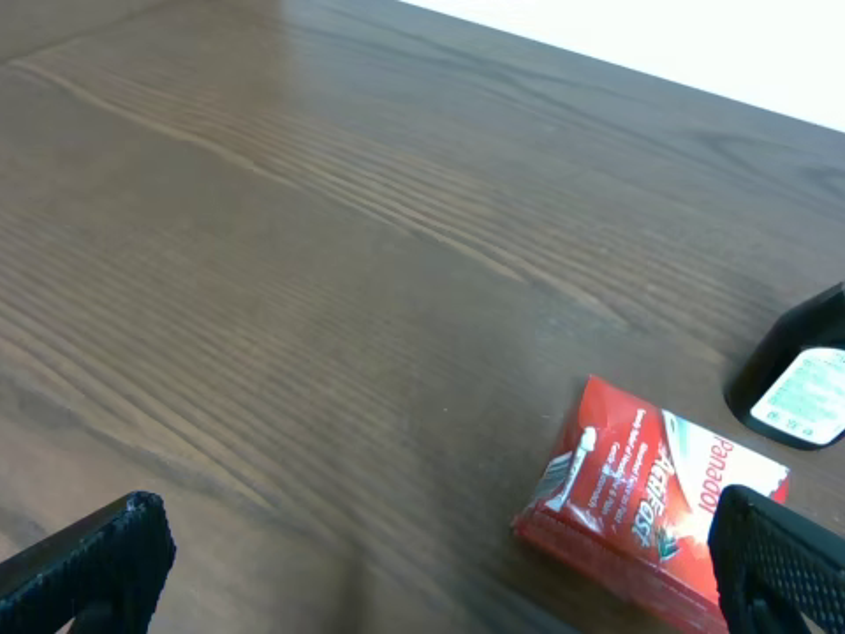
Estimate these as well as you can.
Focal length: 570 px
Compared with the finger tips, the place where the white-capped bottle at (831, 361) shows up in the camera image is higher.
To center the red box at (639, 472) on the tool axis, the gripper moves 8.1 cm right and 7.5 cm down.
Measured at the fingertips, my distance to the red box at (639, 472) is 14.7 cm.
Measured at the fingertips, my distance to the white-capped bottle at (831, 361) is 21.6 cm.
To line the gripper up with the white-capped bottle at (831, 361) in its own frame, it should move 16.6 cm right and 4.6 cm down.
